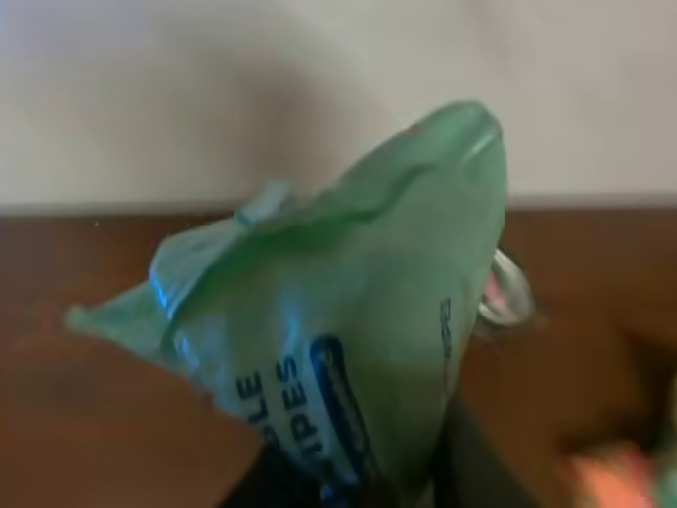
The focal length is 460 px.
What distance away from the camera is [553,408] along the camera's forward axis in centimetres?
31.5

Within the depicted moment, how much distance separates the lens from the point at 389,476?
0.211ft

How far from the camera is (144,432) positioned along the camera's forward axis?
0.816 feet

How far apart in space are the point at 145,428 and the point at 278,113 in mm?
180

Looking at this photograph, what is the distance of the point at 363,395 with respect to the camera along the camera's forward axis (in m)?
0.065

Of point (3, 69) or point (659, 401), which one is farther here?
point (659, 401)

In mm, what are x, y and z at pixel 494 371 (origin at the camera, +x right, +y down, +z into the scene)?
(110, 83, 316)

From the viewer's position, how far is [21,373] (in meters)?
0.247

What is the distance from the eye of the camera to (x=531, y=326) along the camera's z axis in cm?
34.1

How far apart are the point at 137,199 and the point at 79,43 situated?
11.2 centimetres

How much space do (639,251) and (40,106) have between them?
460mm

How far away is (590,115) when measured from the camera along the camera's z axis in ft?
0.934

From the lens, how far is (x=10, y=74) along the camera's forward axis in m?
0.182

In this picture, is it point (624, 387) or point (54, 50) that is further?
point (624, 387)

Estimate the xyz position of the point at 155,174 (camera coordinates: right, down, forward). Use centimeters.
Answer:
(-9.9, -4.4, 25.5)

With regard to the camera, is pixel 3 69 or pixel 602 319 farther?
pixel 602 319

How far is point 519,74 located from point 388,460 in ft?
0.761

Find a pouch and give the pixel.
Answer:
[340, 325]
